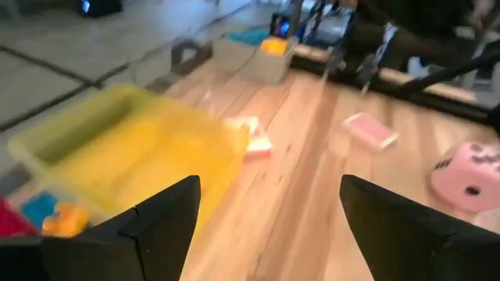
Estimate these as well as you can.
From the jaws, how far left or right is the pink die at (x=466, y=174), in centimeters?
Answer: right: 30.6cm
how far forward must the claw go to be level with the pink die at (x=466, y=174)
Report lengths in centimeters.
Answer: 23.6cm
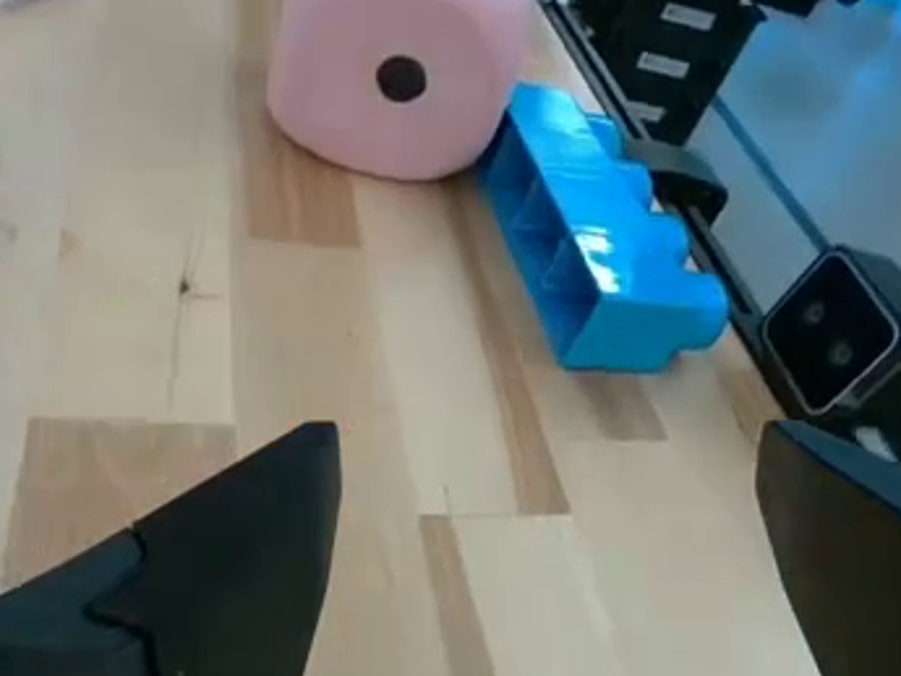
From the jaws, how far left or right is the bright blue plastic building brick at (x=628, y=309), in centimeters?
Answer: right: 3.3cm
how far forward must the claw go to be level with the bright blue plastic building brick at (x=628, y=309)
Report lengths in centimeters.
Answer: 14.7cm
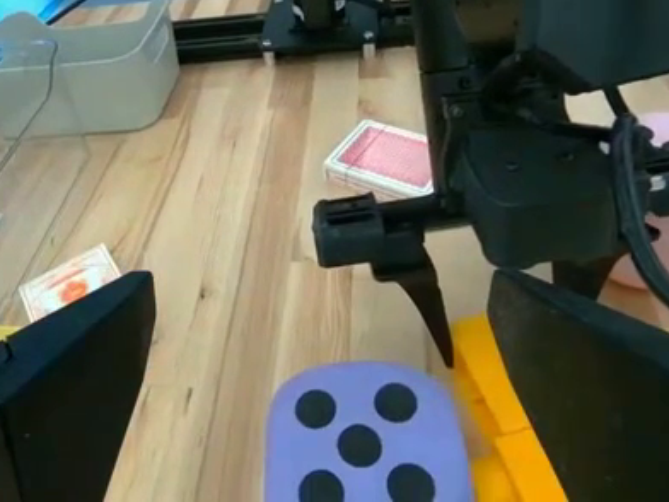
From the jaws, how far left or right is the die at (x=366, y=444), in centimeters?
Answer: right: 2.3cm
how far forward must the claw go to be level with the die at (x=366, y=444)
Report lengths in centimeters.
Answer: 7.2cm
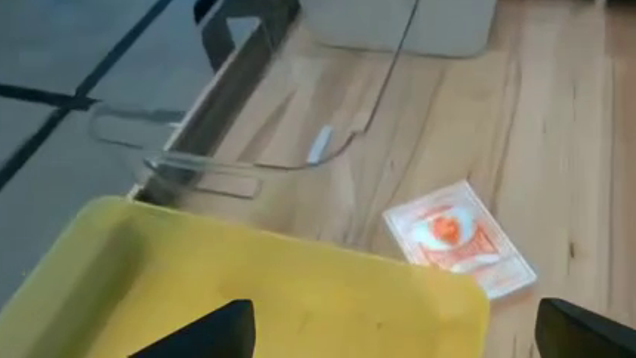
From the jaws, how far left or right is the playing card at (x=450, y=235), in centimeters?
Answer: right: 4.9cm
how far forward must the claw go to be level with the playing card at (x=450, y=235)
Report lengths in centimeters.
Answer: 20.1cm
